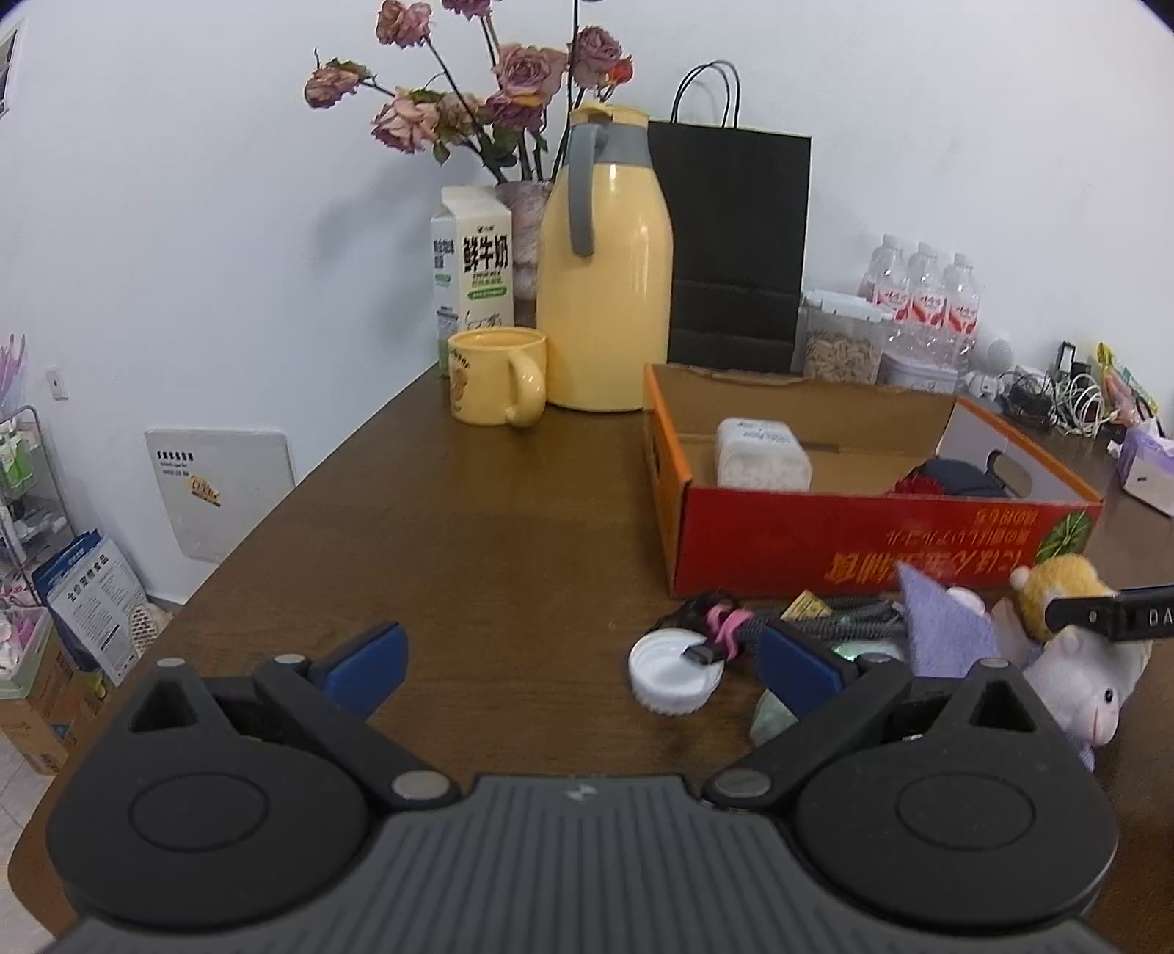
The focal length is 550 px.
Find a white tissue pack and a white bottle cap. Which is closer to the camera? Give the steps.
White tissue pack: at (760, 455), depth ≈ 37.5 cm
White bottle cap: at (670, 684), depth ≈ 21.9 cm
Compare the depths: 21.9 < 37.5
Closer to the camera: white bottle cap
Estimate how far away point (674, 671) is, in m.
0.223
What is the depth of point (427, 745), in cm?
20.7
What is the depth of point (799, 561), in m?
0.279
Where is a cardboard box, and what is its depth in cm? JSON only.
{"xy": [833, 538], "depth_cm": 27.1}
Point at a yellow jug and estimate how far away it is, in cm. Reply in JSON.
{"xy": [605, 240], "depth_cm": 47.3}
